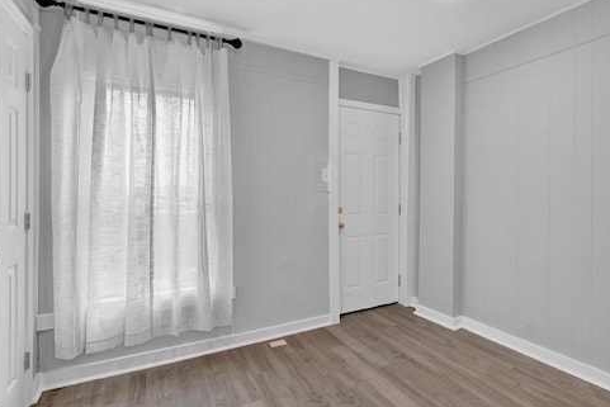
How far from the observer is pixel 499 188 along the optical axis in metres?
2.96

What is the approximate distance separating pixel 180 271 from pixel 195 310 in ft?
1.11

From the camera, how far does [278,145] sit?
3.23 metres

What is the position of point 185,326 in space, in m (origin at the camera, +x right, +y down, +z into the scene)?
(-0.90, 0.95, 2.84)

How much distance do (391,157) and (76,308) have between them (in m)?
3.16

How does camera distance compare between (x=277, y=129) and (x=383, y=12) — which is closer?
(x=383, y=12)

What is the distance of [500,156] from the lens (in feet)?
9.65

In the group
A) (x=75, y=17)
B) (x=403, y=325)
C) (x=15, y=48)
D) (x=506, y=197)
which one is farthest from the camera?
(x=403, y=325)

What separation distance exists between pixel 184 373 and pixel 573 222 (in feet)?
10.1

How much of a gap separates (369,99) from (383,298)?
2259 mm

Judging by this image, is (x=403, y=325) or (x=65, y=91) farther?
(x=403, y=325)

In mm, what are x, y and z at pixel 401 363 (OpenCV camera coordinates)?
(762, 1241, 2709)

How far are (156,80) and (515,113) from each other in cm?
288

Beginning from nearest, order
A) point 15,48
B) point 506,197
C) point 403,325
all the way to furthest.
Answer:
point 15,48
point 506,197
point 403,325

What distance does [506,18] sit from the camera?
2547mm

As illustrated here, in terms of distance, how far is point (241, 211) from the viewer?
3105mm

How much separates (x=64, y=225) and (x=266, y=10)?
2.04m

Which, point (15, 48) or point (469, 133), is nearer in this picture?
point (15, 48)

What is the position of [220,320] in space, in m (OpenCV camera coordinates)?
(-0.67, 0.94, 2.94)

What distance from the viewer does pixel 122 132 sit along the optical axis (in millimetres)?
2576

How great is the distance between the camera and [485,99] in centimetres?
306

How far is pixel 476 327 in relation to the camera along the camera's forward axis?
10.5 feet

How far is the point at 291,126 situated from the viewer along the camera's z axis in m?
3.28
